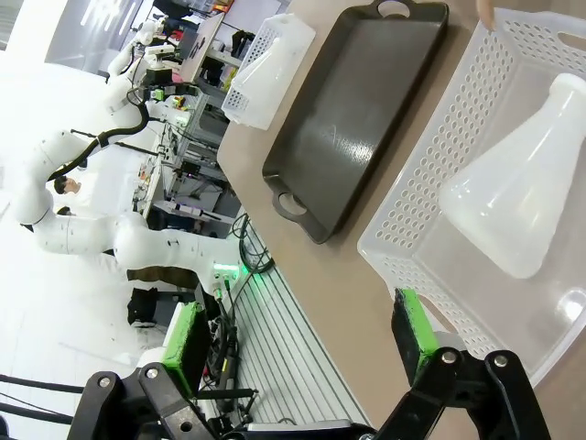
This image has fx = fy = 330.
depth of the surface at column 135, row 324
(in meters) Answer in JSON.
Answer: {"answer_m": 2.965}
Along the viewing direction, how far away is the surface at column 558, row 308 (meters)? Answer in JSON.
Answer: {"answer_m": 0.211}
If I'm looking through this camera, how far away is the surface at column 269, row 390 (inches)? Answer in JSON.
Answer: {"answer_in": 31.1}
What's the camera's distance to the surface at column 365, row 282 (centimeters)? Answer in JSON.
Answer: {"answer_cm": 41.2}
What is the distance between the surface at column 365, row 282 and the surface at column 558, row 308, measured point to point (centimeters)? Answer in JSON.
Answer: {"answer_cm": 24.1}
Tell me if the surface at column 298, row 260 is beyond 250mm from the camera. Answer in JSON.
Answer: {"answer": true}
